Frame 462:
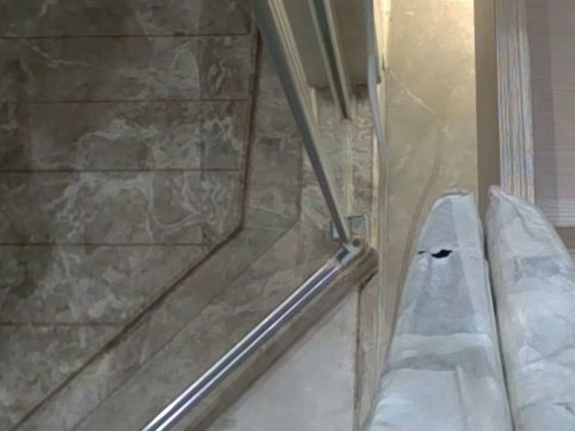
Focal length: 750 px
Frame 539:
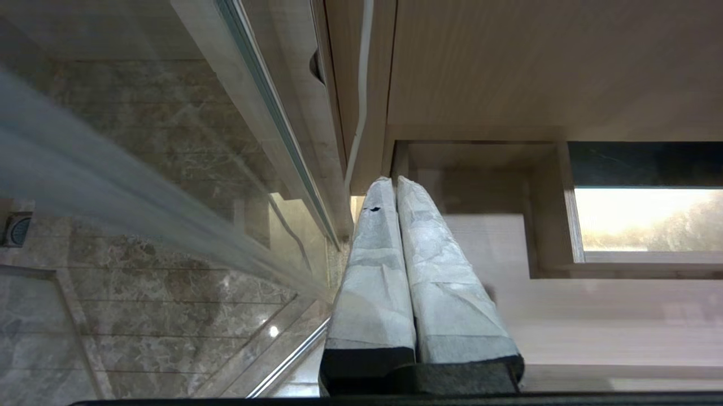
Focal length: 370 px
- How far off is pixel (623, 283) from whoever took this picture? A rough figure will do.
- 66 cm
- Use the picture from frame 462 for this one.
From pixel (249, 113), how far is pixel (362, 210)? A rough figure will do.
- 16 cm
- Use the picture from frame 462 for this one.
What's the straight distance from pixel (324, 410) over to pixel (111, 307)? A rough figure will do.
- 22 cm
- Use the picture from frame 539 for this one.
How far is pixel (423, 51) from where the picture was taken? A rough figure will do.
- 34 cm
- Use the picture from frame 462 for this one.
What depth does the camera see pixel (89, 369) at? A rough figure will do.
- 69 cm
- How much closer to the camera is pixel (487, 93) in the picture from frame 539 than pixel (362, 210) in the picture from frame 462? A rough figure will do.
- 29 cm
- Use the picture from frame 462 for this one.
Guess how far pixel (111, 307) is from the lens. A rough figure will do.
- 71 cm
